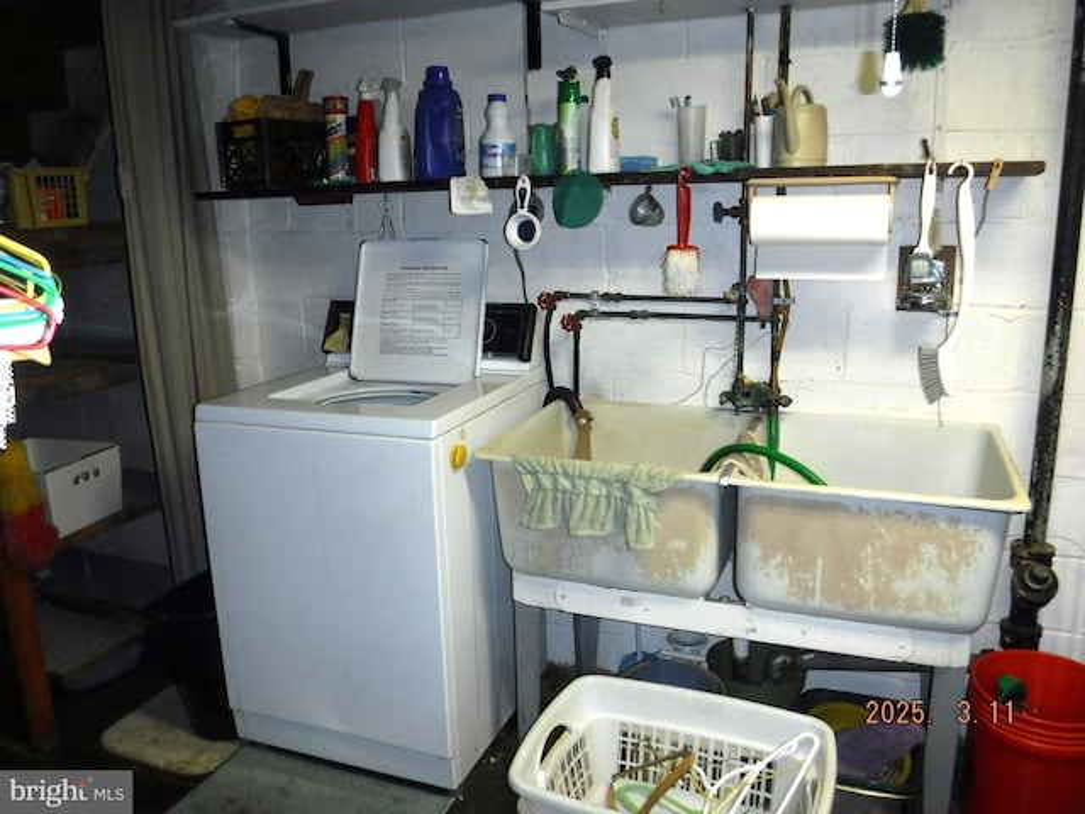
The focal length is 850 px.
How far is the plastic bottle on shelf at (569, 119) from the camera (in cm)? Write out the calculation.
Edge pixels: (569, 66), (568, 172)
Physical size ≈ 25.1 cm
Size in pixels = √((569 - 568)² + (172 - 66)²) = 106 px
Distance = focal length · physical size / size in pixels = 850 · 25.1 / 106 = 201.3 cm
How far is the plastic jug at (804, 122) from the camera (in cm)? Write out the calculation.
Edge pixels: (801, 84), (800, 167)
Physical size ≈ 17.3 cm
Size in pixels = √((801 - 800)² + (167 - 84)²) = 83 px
Distance = focal length · physical size / size in pixels = 850 · 17.3 / 83 = 177.2 cm
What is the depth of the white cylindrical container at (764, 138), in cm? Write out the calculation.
Edge pixels: (763, 114), (762, 168)
Physical size ≈ 11.7 cm
Size in pixels = √((763 - 762)² + (168 - 114)²) = 54 px
Distance = focal length · physical size / size in pixels = 850 · 11.7 / 54 = 184.2 cm
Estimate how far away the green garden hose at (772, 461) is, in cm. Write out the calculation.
Edge pixels: (699, 468), (826, 483)
Physical size ≈ 26.2 cm
Size in pixels = √((826 - 699)² + (483 - 468)²) = 128 px
Distance = focal length · physical size / size in pixels = 850 · 26.2 / 128 = 174.0 cm
